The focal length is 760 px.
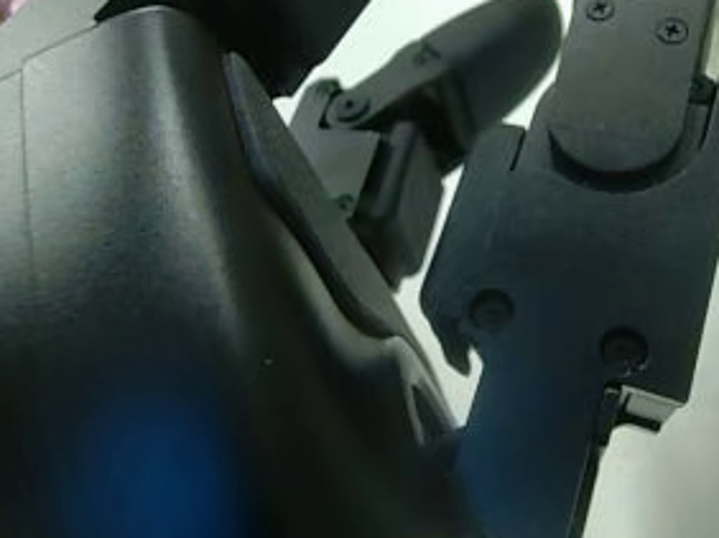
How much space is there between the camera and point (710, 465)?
0.539 ft

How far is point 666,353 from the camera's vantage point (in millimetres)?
70

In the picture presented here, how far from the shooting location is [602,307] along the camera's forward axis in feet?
0.239

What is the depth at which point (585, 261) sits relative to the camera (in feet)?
0.247

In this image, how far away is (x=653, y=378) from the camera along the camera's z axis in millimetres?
69

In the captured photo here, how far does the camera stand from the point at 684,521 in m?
0.162

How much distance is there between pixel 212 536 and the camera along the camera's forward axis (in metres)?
0.053

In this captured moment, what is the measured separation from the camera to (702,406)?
0.566 feet

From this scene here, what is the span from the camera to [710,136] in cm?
7.7
